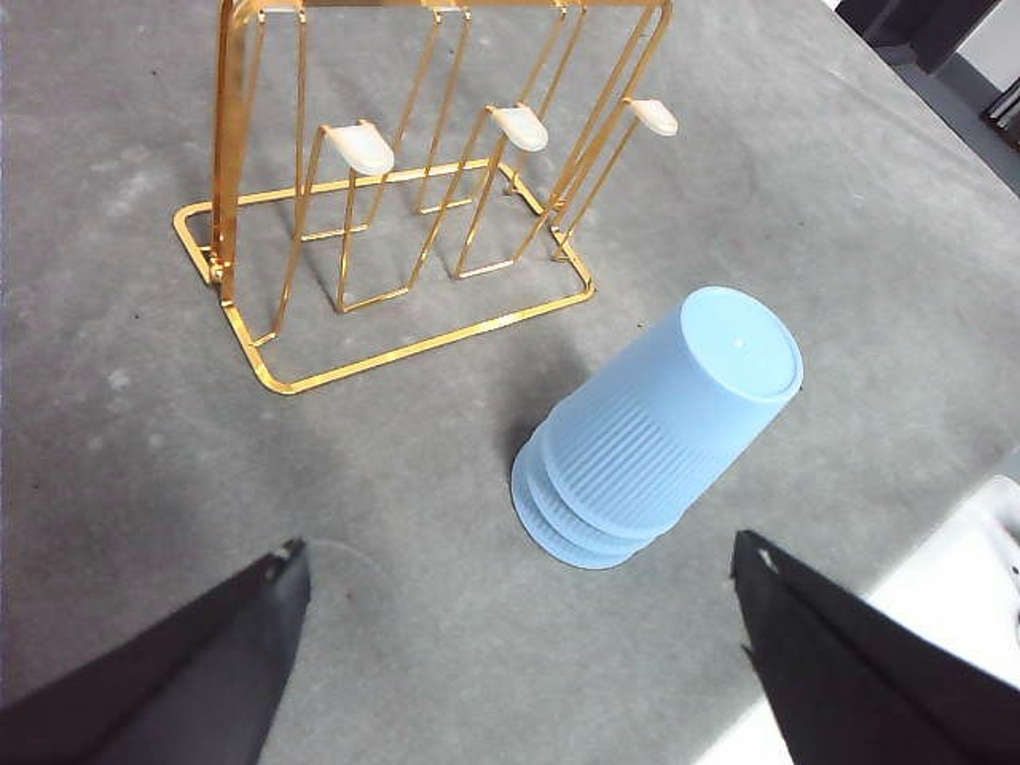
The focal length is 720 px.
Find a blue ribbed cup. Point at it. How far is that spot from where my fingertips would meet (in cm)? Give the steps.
Where the fingertips would meet: at (527, 557), depth ≈ 12.3 cm
Blue ribbed cup: at (631, 447), depth ≈ 30.2 cm
Ahead = object depth - fingertip depth = 30.2 - 12.3 = 17.9 cm
Right of the fingertips ≈ 4.5 cm
Down from the fingertips ≈ -0.3 cm
Distance = √(ahead² + right² + down²) = √(17.9² + 4.5² + (-0.3)²) = 18.5 cm
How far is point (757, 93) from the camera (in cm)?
73.8
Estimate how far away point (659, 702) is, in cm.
35.9
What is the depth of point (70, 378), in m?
0.337
